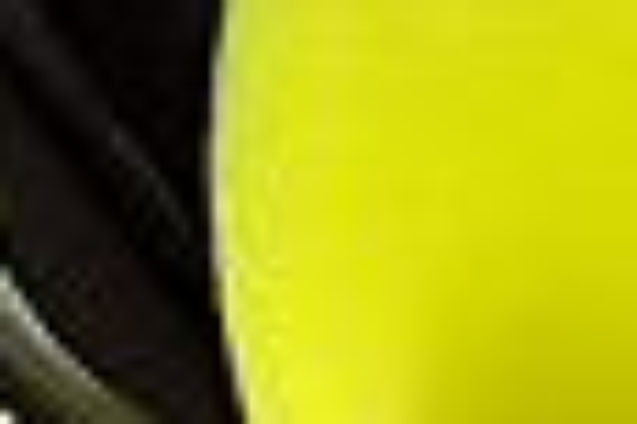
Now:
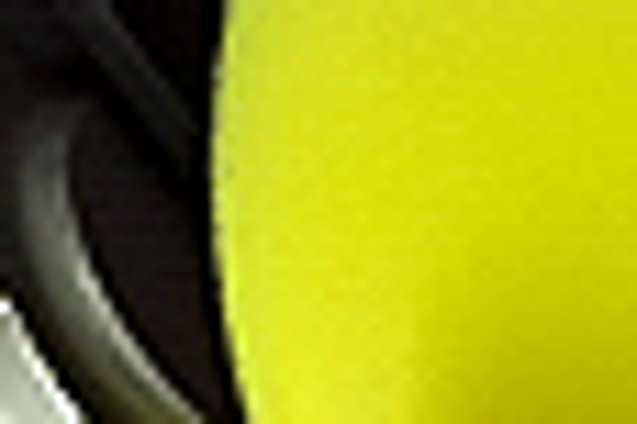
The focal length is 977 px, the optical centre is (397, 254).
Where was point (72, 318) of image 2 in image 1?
out of view
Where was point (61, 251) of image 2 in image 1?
out of view
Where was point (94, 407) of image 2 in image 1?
out of view
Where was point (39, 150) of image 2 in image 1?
out of view
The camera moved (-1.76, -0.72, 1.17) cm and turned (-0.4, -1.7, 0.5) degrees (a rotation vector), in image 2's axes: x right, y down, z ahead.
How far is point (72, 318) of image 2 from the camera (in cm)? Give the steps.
Match in image 1: out of view, so can't triangulate
Depth ~ 17.8 cm
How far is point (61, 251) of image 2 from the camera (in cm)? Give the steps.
Match in image 1: out of view, so can't triangulate
Depth ~ 18.2 cm
